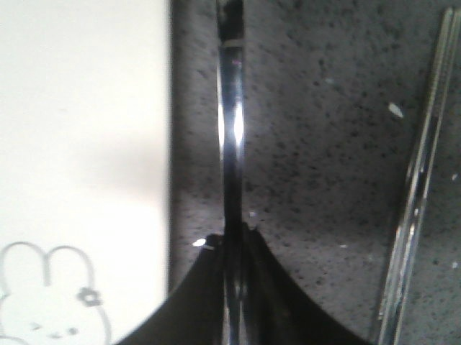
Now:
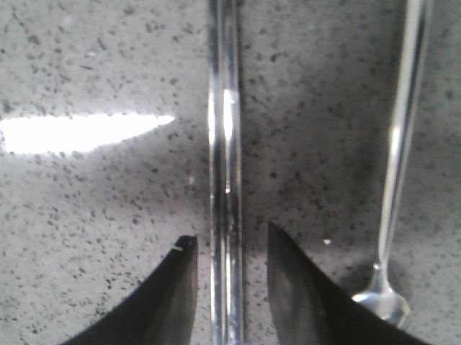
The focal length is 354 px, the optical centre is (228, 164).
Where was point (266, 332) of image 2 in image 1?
out of view
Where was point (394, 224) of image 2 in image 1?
out of view
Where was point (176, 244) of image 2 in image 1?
on the gripper
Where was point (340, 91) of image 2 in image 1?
out of view
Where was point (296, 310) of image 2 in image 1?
on the gripper
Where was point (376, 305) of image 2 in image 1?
out of view
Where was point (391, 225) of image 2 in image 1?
out of view
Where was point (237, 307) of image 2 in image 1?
out of view
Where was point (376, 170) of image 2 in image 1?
out of view
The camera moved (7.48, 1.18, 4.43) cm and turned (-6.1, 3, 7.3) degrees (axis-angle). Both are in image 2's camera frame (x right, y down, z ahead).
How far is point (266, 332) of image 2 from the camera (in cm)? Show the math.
Match in image 1: out of view, so can't triangulate
Estimated depth ≈ 15.6 cm
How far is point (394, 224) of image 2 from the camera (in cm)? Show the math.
Match in image 1: out of view, so can't triangulate
Estimated depth ≈ 14.0 cm
